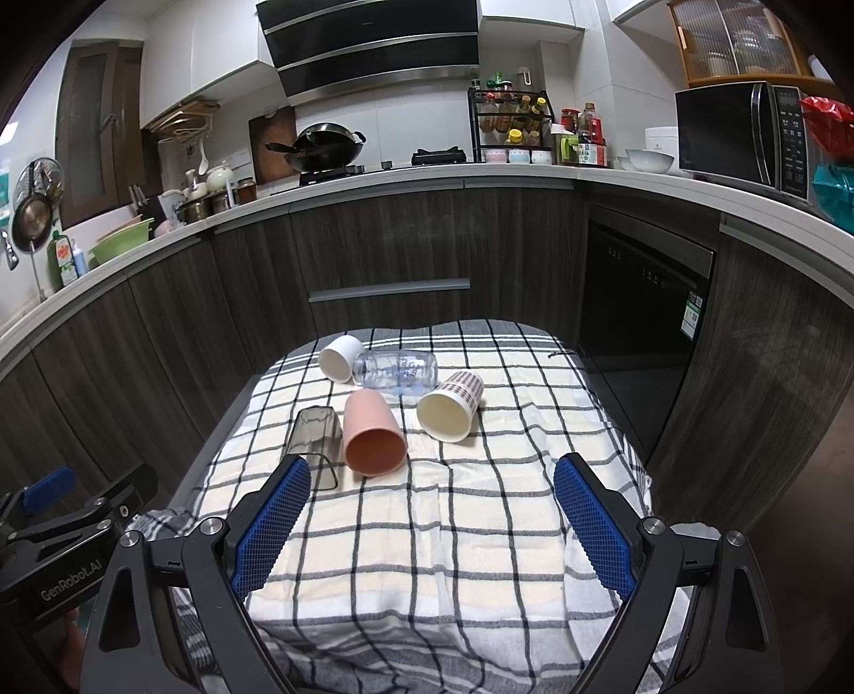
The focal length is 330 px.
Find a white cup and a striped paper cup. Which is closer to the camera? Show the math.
White cup: pixel (340, 358), depth ≈ 53.4 cm
Striped paper cup: pixel (450, 407), depth ≈ 40.6 cm
Compare the depths: 40.6 < 53.4
Closer to the camera: striped paper cup
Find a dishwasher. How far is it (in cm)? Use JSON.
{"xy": [641, 299], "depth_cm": 67.4}
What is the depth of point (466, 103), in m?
1.171
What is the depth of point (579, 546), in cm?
26.3
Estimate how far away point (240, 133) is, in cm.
120.0
